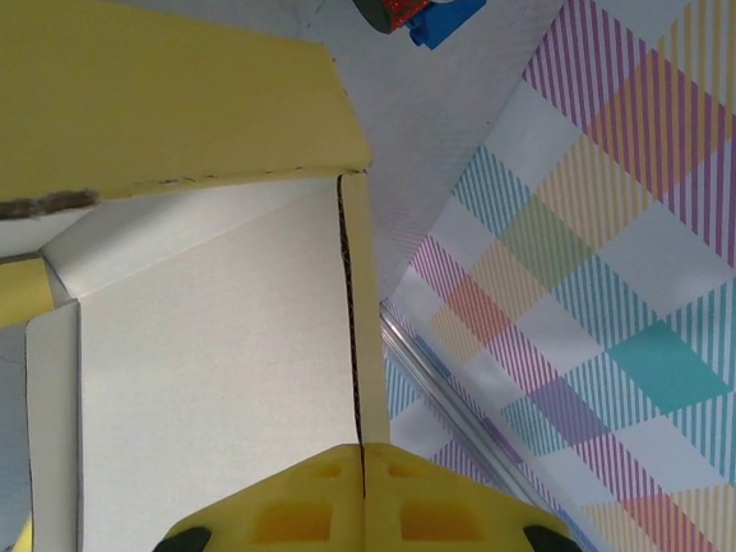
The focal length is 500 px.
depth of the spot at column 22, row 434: 38 centimeters.
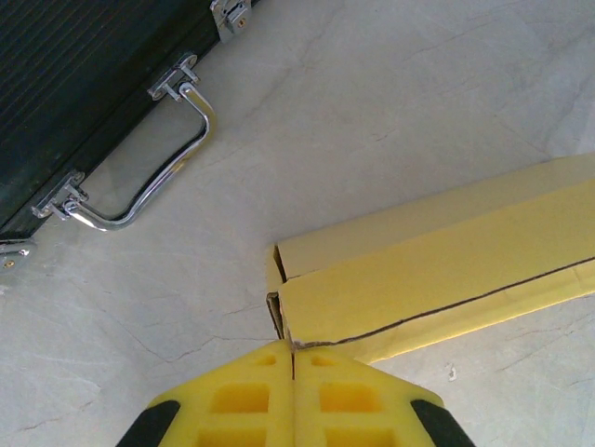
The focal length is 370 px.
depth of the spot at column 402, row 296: 9 centimeters.
